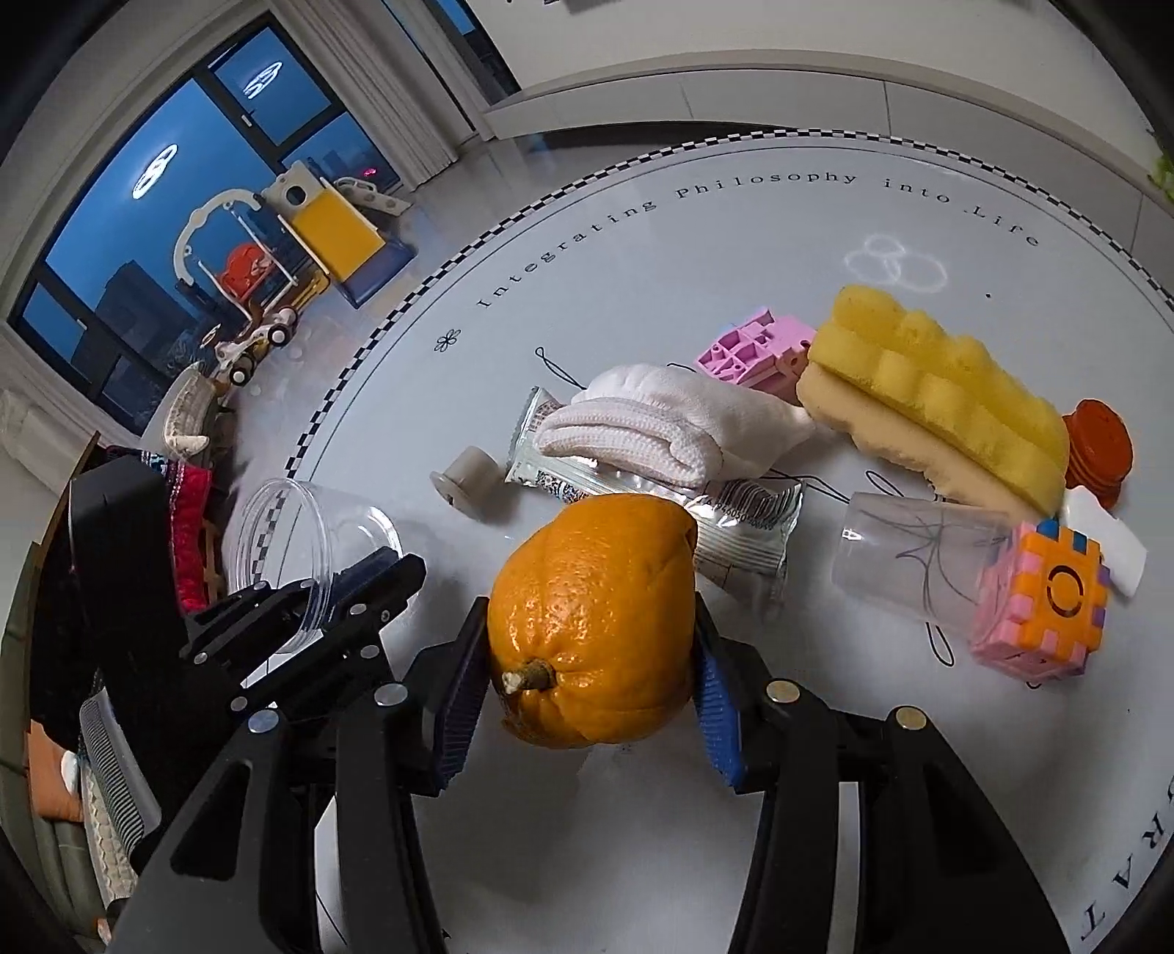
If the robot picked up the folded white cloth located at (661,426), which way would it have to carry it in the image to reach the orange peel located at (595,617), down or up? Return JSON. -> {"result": "down"}
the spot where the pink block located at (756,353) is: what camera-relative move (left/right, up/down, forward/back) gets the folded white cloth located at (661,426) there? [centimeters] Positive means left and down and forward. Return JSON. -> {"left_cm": -4.3, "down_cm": -3.5, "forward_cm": 3.5}
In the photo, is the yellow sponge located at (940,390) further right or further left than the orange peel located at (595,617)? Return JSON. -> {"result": "right"}
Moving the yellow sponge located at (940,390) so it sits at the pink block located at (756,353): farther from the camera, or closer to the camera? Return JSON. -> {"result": "farther"}
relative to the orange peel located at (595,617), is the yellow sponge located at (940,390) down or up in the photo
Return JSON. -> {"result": "up"}
